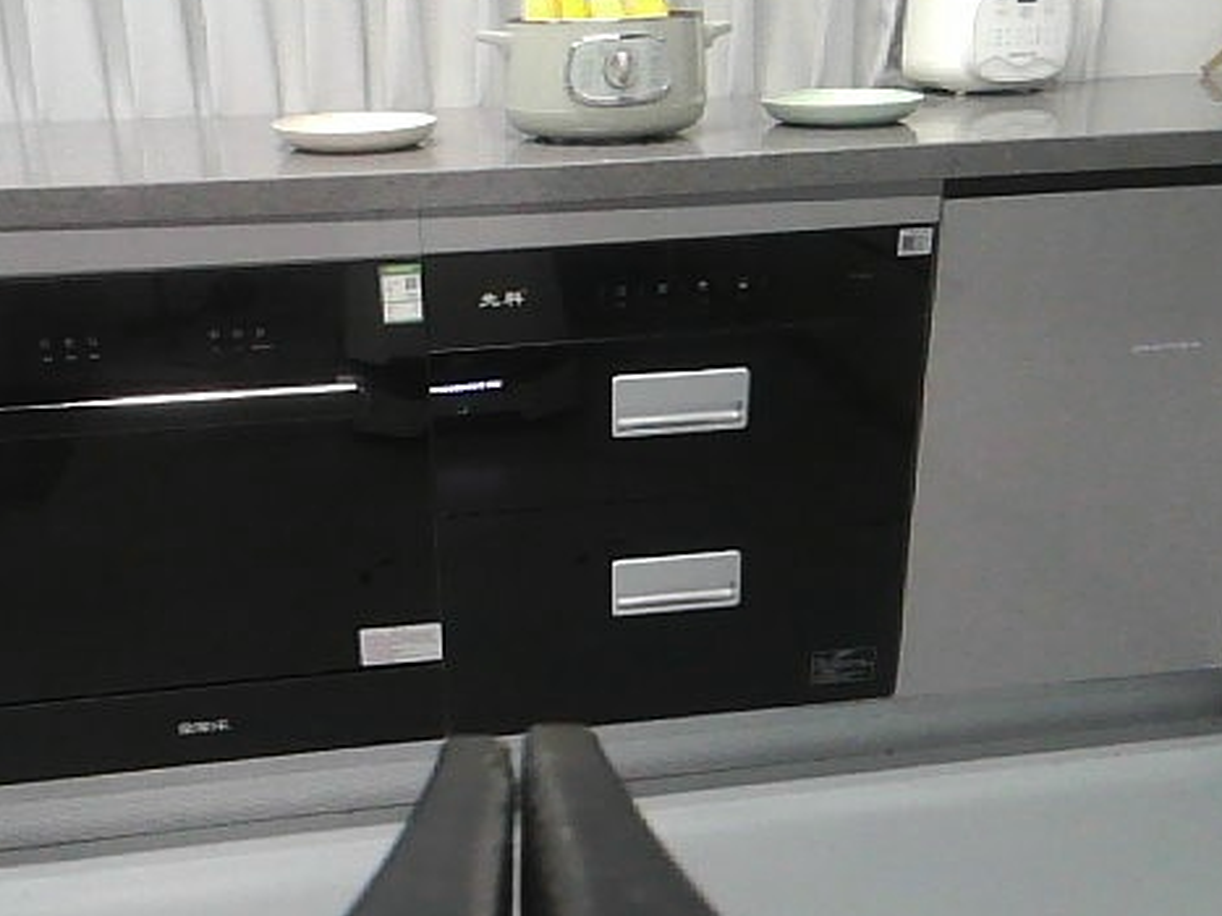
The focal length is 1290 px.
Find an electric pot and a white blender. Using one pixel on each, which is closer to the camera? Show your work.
Electric pot: pixel (584, 77), depth ≈ 145.9 cm
White blender: pixel (987, 22), depth ≈ 181.5 cm
Depths: 145.9 < 181.5
Closer to the camera: electric pot
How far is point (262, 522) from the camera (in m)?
1.50
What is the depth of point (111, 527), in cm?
147.2
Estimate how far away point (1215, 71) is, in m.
2.05
